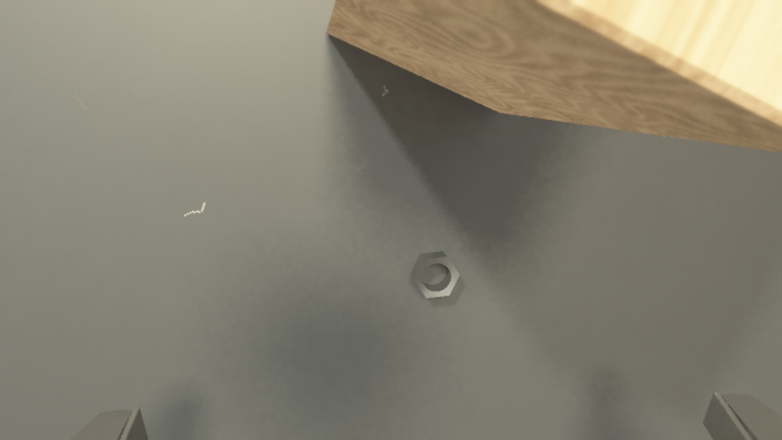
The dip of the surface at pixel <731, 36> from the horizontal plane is 0°.
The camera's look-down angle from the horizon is 75°.
